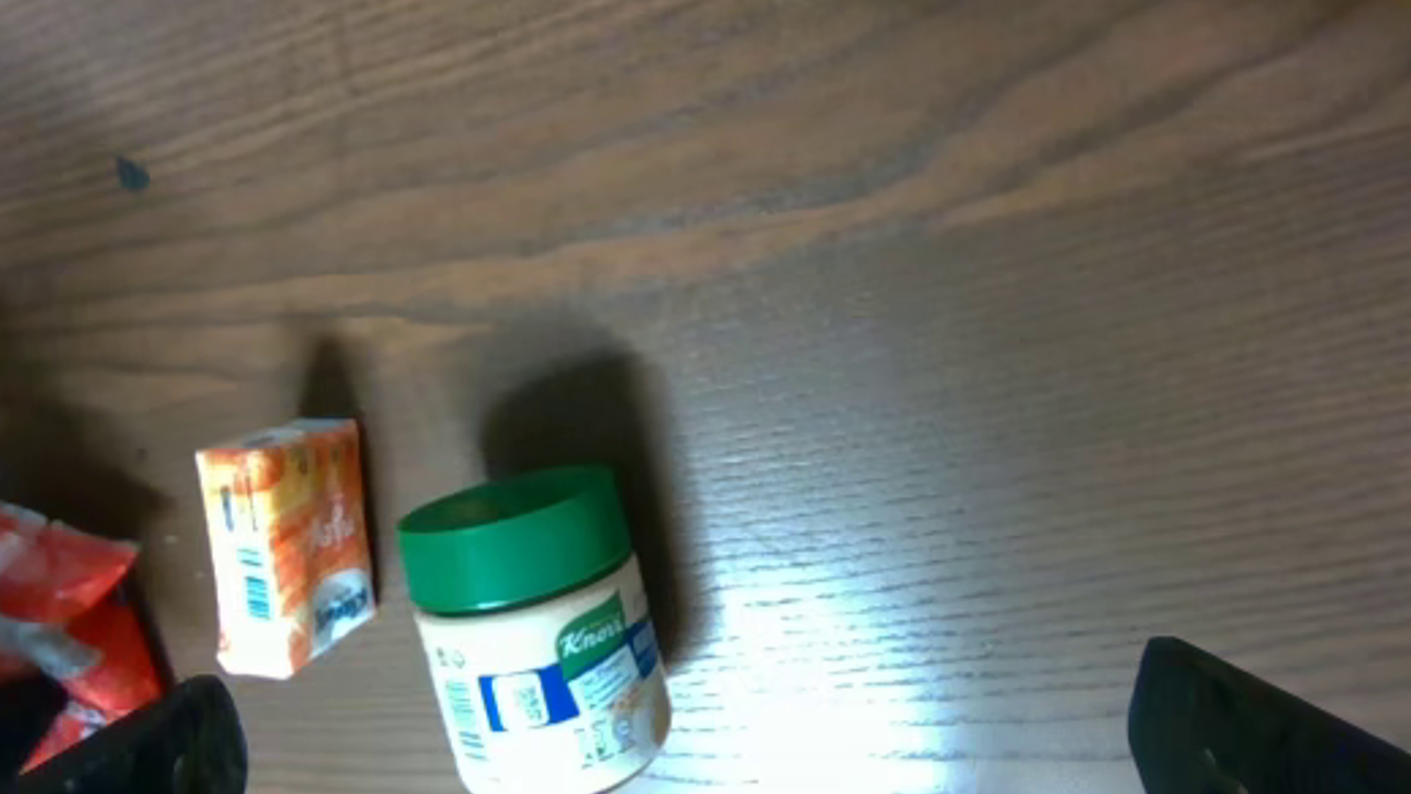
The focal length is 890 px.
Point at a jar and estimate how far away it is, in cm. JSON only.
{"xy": [517, 553], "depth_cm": 23.1}
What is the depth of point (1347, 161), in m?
0.214
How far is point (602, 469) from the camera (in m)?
0.263
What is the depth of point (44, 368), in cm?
34.4
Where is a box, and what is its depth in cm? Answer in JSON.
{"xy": [281, 479], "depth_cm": 27.5}
